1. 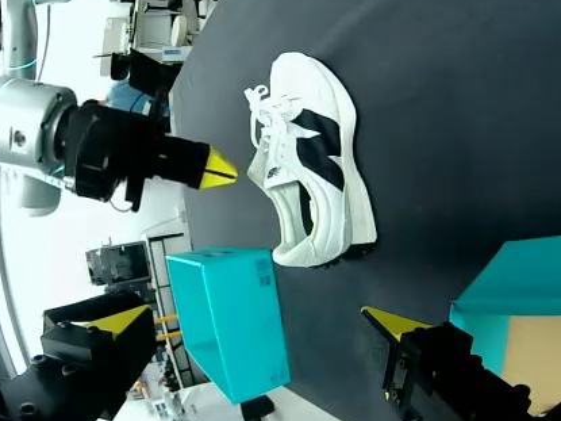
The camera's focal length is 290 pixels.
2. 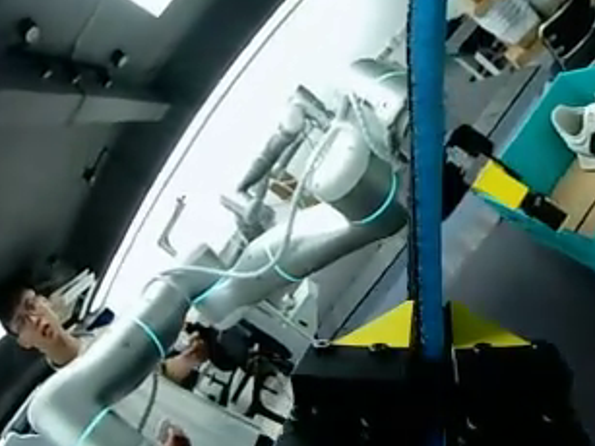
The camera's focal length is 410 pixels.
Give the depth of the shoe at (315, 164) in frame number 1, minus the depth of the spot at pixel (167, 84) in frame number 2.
-4410 millimeters

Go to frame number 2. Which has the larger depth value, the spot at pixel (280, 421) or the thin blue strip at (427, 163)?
the spot at pixel (280, 421)

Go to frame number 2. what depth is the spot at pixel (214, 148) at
4772 millimeters

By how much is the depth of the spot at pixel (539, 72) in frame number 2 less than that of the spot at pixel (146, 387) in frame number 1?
1495 millimeters

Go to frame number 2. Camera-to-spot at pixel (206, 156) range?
4807 millimeters

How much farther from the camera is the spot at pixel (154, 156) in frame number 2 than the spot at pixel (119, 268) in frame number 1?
2511 millimeters

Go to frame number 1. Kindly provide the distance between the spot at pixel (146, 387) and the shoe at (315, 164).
3545 millimeters

